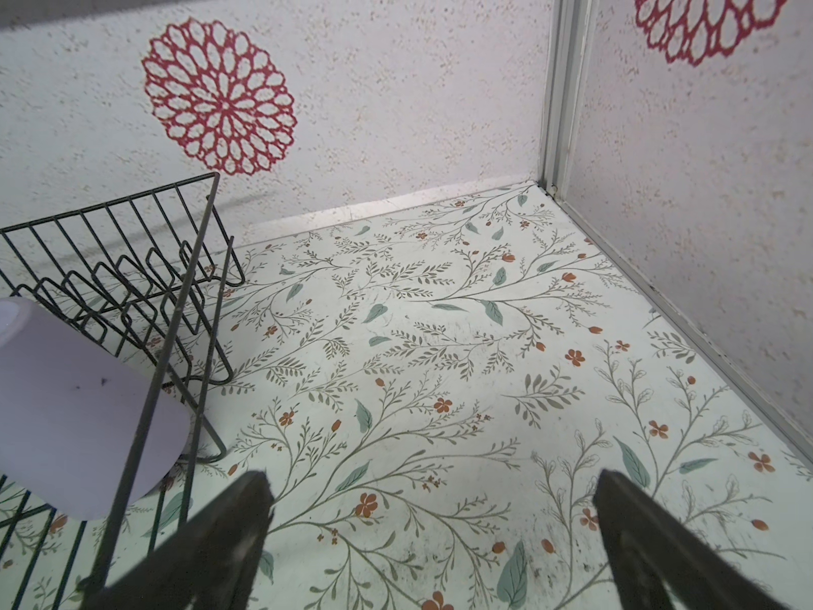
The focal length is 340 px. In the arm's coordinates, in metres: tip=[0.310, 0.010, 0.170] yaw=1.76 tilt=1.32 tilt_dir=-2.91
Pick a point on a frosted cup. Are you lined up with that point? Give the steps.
Frosted cup: pixel (47, 401)
Going straight down, the gripper lands at: (472, 606)
Gap right in the image ~ -0.218 m
Gap up in the image ~ 0.068 m
Image right, in the arm's axes = (cos(yaw), sin(yaw)) = (cos(1.76), sin(1.76)) = (-0.188, 0.982)
Image up, in the arm's axes = (-sin(yaw), cos(yaw)) = (-0.982, -0.188)
Move = gap right * image right + gap up * image up = -0.218 * (-0.188, 0.982) + 0.068 * (-0.982, -0.188) = (-0.026, -0.227) m
Target = tip + move = (0.310, 0.010) + (-0.026, -0.227) = (0.284, -0.217) m
Length of the move = sqrt((-0.026)**2 + (-0.227)**2) = 0.228 m
Lined up (within 0.02 m)? 0.228 >= 0.02, so no
